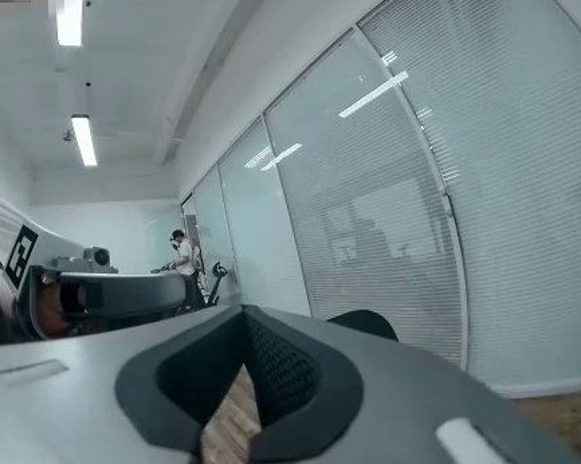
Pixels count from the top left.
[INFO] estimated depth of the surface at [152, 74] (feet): 6.1
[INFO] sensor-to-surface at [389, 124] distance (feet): 3.7
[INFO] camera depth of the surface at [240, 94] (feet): 6.8
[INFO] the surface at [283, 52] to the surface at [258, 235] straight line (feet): 6.3
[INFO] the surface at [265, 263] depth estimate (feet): 7.2
